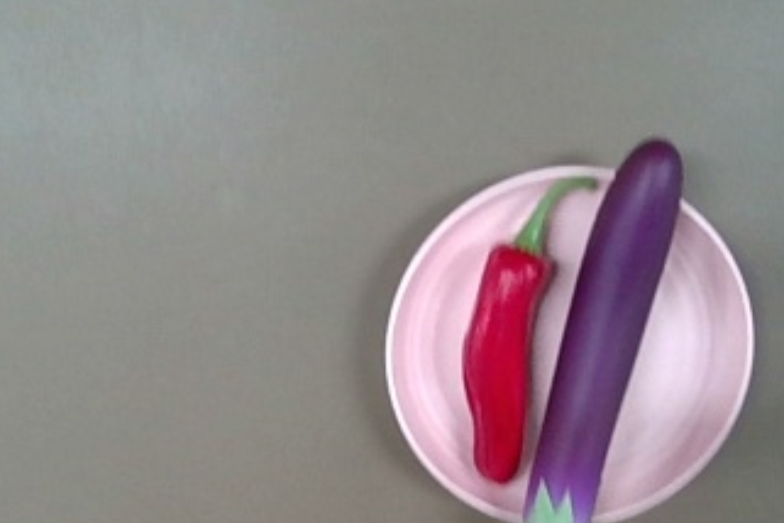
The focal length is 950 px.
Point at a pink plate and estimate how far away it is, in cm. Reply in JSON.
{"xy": [689, 387], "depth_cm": 52.7}
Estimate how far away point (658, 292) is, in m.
0.522
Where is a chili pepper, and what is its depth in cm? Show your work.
Location: (514, 277)
Edge pixels: (475, 463), (549, 187)
Size in the image = √((549 - 475)² + (463 - 187)²) = 286 px
Physical size ≈ 15.6 cm
Distance from the camera = focal length × physical size / size in the image = 950 × 15.6 / 286 = 51.8 cm
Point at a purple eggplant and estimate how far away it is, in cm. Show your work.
Location: (633, 226)
Edge pixels: (558, 361), (626, 380)
Size in the image = √((626 - 558)² + (380 - 361)²) = 71 px
Physical size ≈ 3.6 cm
Distance from the camera = focal length × physical size / size in the image = 950 × 3.6 / 71 = 48.2 cm
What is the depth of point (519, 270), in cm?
49.0
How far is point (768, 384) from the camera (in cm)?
53.6
